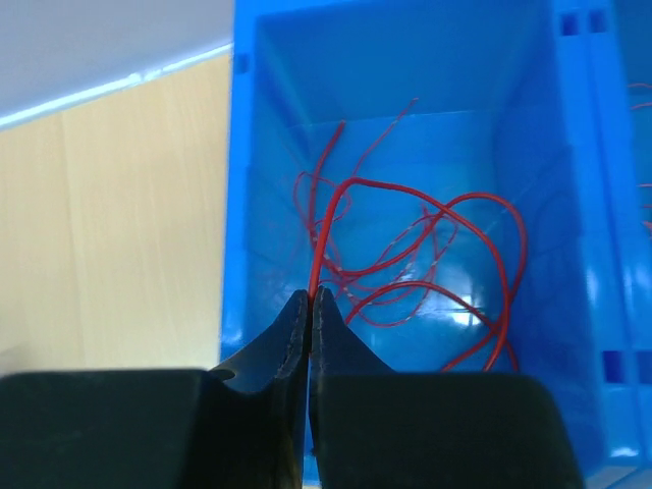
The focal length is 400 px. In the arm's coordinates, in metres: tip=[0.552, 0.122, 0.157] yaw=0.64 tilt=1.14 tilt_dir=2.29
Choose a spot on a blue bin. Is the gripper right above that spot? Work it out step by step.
Blue bin: at (501, 122)
Spot straight below the gripper: (354, 322)
Gap right in the image ≈ 0.097 m
Gap up in the image ≈ 0.112 m
Image right, in the arm's axes = (cos(yaw), sin(yaw)) = (cos(0.64), sin(0.64)) = (0.802, 0.597)
Image up, in the arm's axes = (-sin(yaw), cos(yaw)) = (-0.597, 0.802)
Move = gap right * image right + gap up * image up = 0.097 * (0.802, 0.597) + 0.112 * (-0.597, 0.802) = (0.011, 0.148) m
Goal = tip + move = (0.552, 0.122) + (0.011, 0.148) = (0.563, 0.270) m
Length of the move = sqrt(0.011^2 + 0.148^2) = 0.148 m
Lined up (within 0.02 m)? 0.148 >= 0.02, so no
